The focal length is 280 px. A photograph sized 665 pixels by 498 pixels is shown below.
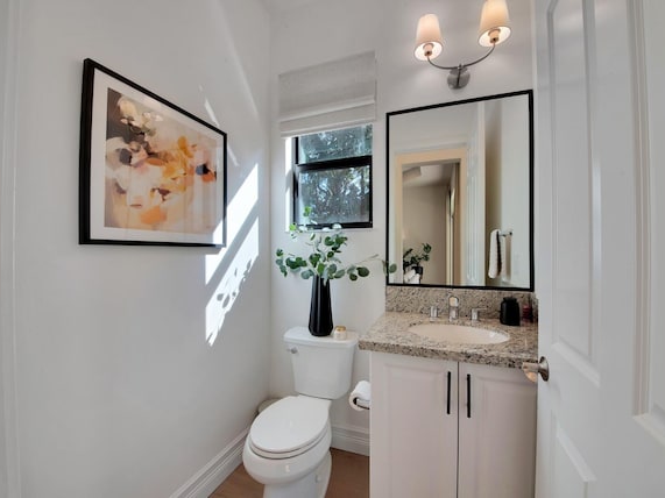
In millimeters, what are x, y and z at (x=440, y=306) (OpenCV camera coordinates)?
(592, 311, 1500)

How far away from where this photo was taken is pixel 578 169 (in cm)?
56

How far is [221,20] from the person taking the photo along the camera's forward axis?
1580 mm

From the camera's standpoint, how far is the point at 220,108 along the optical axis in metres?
1.58

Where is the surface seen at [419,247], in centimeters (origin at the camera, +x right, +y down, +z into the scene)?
(50, -1, 158)

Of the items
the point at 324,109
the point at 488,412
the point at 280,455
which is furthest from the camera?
the point at 324,109

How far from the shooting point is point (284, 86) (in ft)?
6.25

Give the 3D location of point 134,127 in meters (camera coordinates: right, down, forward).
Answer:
(-0.77, -0.48, 1.15)

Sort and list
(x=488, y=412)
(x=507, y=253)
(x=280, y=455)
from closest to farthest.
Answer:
(x=488, y=412) < (x=280, y=455) < (x=507, y=253)

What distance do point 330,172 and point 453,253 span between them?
0.94m

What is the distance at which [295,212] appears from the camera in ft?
6.49

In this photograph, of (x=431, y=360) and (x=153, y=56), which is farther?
(x=153, y=56)

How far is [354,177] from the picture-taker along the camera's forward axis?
5.90ft

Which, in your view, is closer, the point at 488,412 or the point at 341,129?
the point at 488,412

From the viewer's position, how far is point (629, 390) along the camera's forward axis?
385 mm

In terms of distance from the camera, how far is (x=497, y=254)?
1405 mm

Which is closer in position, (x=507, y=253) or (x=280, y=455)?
(x=280, y=455)

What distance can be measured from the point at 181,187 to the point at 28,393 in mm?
872

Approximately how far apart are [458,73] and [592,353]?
146cm

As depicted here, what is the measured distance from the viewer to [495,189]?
55.2 inches

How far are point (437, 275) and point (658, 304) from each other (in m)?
1.21

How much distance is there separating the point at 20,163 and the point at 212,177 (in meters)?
0.71

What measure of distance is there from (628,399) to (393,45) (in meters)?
1.87
